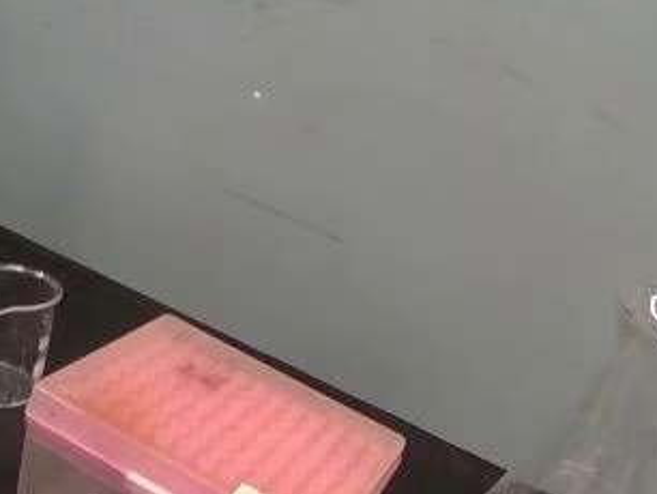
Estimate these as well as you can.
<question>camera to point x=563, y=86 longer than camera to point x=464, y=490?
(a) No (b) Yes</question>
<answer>b</answer>
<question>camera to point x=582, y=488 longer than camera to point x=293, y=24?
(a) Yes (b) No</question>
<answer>b</answer>
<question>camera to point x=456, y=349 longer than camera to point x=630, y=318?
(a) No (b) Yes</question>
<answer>b</answer>
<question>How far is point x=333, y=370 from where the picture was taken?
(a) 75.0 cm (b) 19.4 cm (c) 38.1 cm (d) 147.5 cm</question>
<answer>a</answer>
